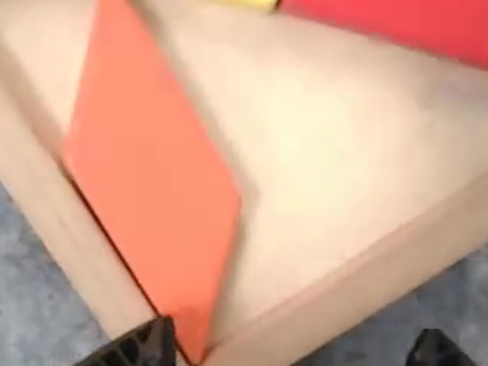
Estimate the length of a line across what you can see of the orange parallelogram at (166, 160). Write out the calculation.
Physical size ≈ 2.7 cm
Endpoints: (88, 205), (210, 135)
Size in pixels = √((210 − 88)² + (205 − 135)²) = 141 px
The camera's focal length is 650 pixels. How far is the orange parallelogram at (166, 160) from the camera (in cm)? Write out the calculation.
Distance from the camera = focal length × physical size / size in pixels = 650 × 2.7 / 141 = 12.4 cm
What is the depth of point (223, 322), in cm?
13.7
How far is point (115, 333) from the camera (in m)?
0.132
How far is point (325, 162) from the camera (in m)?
0.135
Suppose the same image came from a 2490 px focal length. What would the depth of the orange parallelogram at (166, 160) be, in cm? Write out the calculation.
Distance from the camera = focal length × physical size / size in pixels = 2490 × 2.7 / 141 = 47.7 cm
